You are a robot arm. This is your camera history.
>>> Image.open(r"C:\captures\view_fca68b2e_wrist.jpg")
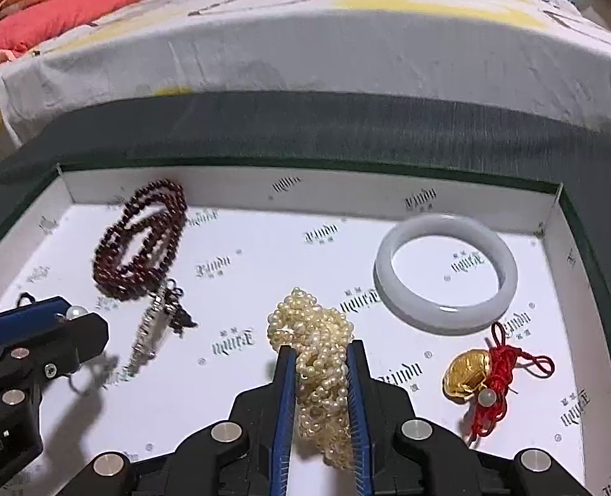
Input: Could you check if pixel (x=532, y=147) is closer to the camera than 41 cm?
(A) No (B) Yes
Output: (B)
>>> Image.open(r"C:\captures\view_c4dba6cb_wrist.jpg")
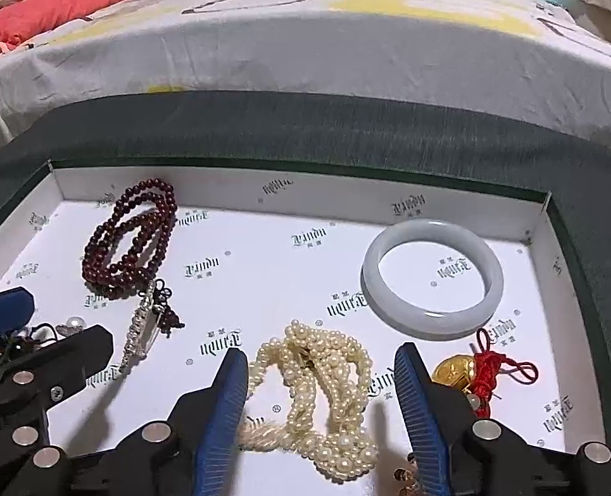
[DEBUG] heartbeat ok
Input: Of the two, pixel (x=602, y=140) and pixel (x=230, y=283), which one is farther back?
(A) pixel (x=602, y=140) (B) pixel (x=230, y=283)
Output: (A)
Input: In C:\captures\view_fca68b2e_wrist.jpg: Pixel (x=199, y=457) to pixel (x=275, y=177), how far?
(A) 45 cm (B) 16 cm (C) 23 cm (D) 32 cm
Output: (B)
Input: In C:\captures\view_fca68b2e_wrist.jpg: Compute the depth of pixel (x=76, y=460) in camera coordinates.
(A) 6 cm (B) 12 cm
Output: (B)
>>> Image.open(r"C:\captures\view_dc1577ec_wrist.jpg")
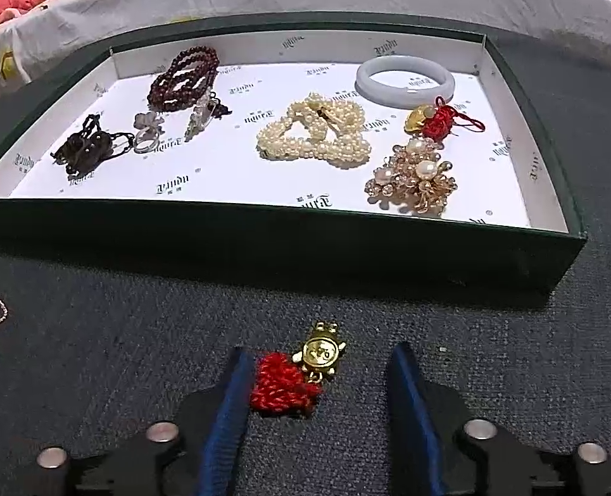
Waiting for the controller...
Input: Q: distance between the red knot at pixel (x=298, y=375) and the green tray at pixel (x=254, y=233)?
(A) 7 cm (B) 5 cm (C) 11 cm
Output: (B)
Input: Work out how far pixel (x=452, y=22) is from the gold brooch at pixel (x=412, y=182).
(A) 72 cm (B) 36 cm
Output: (B)
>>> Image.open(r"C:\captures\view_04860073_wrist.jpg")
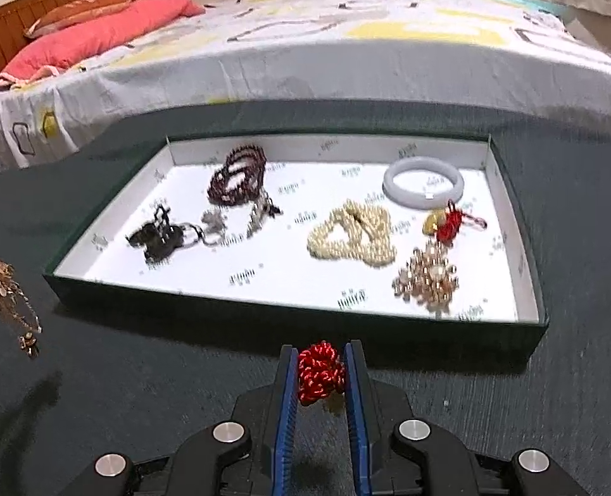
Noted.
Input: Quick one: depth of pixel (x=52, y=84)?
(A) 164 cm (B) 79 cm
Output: (B)
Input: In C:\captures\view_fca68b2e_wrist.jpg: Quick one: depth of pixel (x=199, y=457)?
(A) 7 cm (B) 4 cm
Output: (A)
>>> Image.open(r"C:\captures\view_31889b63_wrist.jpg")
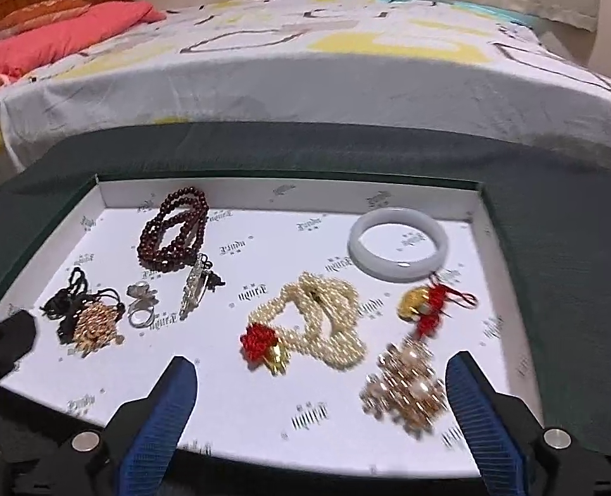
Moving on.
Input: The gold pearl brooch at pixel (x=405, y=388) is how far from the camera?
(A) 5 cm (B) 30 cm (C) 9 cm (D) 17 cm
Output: (D)
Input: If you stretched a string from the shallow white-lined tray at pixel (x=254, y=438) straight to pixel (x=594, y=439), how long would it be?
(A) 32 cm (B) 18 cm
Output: (B)
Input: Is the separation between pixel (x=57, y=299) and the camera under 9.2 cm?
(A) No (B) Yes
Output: (A)
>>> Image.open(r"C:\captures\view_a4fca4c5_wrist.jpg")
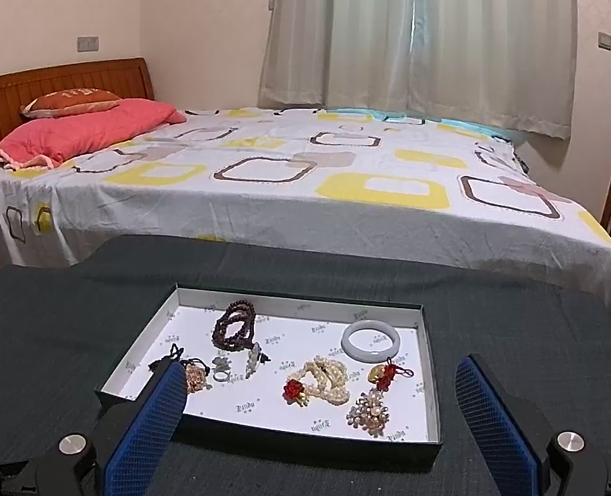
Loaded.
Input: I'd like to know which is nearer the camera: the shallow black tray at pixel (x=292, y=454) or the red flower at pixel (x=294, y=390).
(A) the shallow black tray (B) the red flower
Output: (A)
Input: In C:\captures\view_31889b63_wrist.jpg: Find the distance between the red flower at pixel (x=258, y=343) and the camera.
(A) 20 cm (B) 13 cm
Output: (A)
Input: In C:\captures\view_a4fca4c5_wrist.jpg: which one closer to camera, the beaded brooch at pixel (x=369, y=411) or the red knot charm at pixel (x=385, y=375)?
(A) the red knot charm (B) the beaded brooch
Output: (B)
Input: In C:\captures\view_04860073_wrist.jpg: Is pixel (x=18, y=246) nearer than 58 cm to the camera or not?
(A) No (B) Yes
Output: (B)
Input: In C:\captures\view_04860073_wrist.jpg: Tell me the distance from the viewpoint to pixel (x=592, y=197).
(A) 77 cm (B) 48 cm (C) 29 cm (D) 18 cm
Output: (C)
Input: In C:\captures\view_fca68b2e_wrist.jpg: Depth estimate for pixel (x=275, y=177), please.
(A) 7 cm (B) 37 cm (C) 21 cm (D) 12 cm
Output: (C)
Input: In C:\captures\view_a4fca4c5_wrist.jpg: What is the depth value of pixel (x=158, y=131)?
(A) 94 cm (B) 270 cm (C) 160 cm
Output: (C)
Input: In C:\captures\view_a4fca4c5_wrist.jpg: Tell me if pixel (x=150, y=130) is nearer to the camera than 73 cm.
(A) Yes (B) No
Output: (B)
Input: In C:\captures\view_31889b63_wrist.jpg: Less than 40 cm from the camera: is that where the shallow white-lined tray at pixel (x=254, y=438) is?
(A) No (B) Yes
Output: (B)
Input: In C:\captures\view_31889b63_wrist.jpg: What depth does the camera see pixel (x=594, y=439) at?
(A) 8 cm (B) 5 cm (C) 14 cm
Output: (C)
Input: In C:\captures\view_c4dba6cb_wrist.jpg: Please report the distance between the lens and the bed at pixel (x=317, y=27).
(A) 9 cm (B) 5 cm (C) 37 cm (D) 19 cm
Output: (C)
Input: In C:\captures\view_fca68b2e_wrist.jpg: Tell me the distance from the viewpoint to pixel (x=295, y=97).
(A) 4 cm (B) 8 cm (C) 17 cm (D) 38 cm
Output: (D)
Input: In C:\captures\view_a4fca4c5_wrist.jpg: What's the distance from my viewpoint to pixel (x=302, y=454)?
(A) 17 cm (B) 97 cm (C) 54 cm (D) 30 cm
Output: (D)
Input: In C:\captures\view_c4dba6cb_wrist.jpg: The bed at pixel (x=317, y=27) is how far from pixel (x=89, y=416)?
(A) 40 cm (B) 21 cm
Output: (A)
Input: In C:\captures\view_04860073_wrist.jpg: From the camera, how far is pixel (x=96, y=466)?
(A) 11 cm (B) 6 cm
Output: (B)
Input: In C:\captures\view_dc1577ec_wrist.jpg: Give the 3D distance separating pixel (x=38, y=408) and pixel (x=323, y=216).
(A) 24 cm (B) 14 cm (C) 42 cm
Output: (B)
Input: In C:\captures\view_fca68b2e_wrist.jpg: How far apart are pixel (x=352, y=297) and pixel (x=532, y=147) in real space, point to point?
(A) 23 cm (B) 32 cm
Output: (A)
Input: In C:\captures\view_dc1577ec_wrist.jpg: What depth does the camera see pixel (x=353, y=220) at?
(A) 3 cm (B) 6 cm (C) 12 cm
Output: (C)
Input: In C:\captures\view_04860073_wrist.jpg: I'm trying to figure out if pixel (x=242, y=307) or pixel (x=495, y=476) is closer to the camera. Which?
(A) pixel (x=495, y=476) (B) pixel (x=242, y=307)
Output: (A)
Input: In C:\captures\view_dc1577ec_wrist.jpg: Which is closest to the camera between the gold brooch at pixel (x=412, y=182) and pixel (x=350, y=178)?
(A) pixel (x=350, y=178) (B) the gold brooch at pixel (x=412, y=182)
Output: (B)
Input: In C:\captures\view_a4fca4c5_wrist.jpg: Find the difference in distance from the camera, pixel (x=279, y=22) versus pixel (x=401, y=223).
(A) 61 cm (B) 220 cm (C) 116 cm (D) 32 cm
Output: (C)
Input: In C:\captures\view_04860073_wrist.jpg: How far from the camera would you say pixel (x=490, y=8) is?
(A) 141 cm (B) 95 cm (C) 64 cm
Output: (B)
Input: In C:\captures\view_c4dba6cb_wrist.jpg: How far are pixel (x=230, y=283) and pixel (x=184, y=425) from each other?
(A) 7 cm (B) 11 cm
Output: (B)
